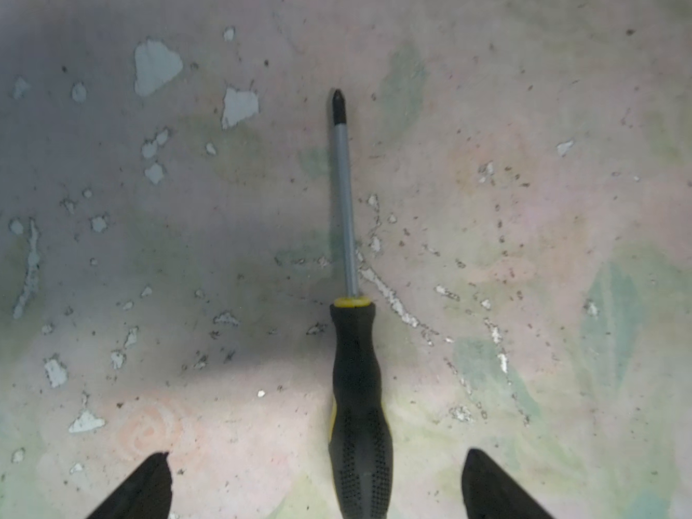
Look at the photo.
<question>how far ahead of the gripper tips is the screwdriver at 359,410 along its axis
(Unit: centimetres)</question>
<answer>Looking down the gripper's axis, the fingertips are behind the screwdriver at 359,410 by 2.8 centimetres.</answer>
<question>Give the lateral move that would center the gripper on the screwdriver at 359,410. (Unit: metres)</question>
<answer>The side offset from the fingertips to the screwdriver at 359,410 works out to 0.016 metres to the right.</answer>
